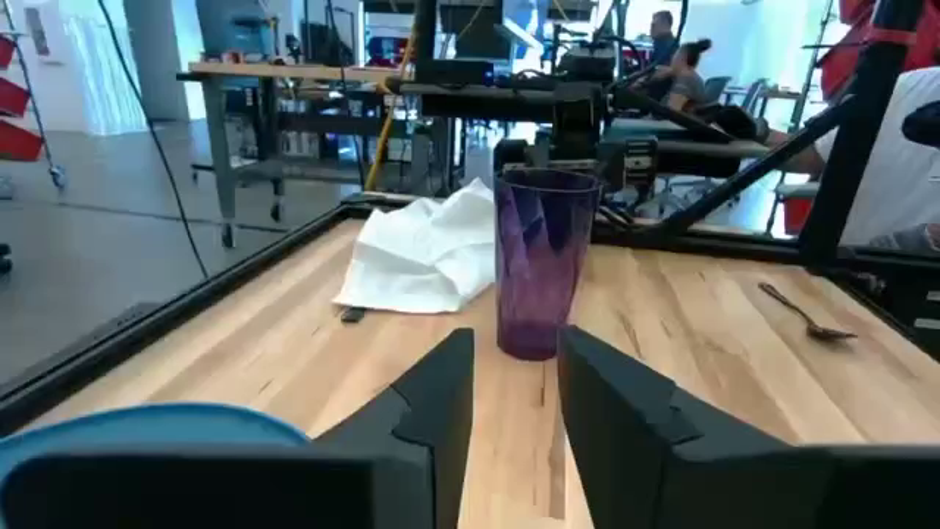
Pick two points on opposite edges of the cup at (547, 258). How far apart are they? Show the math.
Actual size ≈ 17.2 cm
Edges: (547, 169), (547, 359)
Apparent size = 359 - 169 = 190 px
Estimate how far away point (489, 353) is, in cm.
43.5
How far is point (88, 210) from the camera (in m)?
3.163
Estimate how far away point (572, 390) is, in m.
0.093
